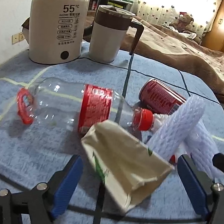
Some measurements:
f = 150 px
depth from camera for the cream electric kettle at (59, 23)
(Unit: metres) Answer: Its depth is about 0.226 metres.
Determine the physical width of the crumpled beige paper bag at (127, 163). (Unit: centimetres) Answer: I'd put it at 5.2 centimetres.
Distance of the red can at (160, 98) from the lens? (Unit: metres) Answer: I'd say 0.227 metres.
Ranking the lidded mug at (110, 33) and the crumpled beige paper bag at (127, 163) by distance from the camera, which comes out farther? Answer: The lidded mug.
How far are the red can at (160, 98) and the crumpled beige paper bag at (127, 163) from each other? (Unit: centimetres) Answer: approx 12.5 centimetres
